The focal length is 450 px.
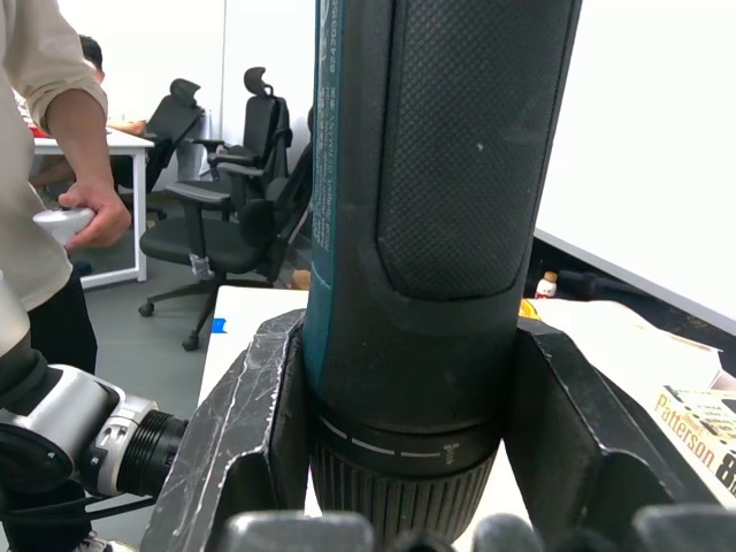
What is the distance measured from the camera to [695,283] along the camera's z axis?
893mm

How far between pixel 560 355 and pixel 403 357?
25mm

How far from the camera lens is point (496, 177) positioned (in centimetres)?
6.1

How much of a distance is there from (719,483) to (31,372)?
620mm

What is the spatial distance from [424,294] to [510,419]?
0.03 meters

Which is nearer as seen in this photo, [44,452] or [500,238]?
[500,238]

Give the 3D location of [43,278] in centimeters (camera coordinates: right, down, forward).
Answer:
(-49.3, 0.8, 67.2)

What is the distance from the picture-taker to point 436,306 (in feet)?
0.21

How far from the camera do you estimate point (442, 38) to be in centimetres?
5.4

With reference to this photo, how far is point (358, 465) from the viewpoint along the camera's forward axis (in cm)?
7.7

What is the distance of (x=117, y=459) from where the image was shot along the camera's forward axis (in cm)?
29.4

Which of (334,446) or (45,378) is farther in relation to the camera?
(45,378)

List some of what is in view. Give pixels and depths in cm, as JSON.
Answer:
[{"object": "person", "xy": [83, 135], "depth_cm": 64.4}]

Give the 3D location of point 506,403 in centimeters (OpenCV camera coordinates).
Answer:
(2.5, 2.3, 8.1)

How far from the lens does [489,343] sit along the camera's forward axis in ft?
0.23

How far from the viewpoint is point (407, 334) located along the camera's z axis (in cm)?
6.5

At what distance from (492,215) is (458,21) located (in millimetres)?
25

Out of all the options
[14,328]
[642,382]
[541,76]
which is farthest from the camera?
[642,382]
